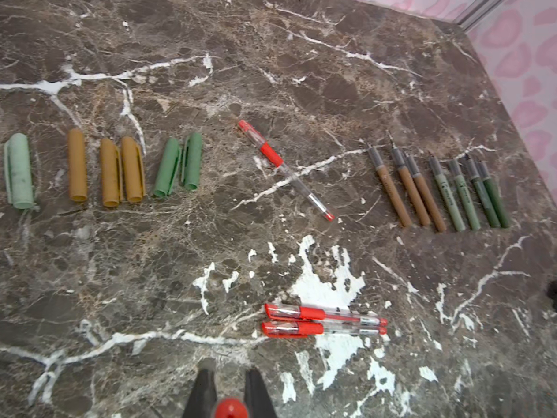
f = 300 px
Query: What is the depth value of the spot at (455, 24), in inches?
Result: around 30.2 inches
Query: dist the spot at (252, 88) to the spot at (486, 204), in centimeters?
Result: around 42.3 centimeters
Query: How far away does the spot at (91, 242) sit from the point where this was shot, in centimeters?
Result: around 22.2 centimeters
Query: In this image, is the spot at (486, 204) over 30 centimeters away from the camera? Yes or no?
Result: yes
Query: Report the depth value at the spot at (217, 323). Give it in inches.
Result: around 10.1 inches
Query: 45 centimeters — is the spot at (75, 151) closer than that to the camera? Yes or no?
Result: yes
